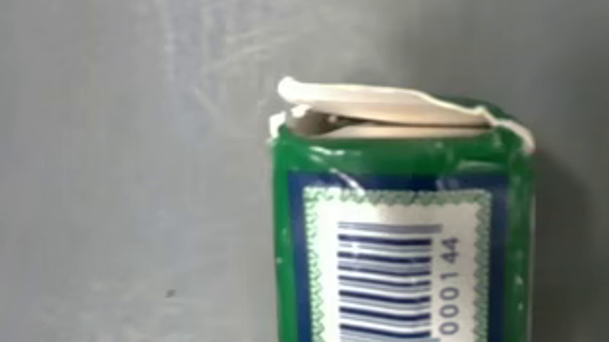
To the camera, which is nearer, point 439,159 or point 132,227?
point 439,159

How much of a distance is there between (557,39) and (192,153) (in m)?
0.057

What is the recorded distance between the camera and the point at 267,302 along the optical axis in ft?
0.326

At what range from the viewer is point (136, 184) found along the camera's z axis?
10.0cm

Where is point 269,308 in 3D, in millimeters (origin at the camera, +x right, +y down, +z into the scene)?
(-5, 21, 99)

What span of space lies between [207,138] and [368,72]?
0.085 ft

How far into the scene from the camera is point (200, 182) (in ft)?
0.323

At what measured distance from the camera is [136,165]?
10.0 centimetres

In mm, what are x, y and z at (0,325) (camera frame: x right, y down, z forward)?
(-48, 25, 109)

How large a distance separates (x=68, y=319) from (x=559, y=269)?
0.255 feet

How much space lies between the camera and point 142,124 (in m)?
0.099

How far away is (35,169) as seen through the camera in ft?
0.339

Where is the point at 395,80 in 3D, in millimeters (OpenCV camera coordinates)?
(14, -13, 92)

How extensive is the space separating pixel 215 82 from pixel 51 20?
0.026 metres

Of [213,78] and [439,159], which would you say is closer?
[439,159]

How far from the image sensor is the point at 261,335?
10.1 centimetres

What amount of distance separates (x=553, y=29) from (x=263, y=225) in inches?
2.04

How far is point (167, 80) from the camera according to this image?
0.098 meters

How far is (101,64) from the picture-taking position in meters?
0.099
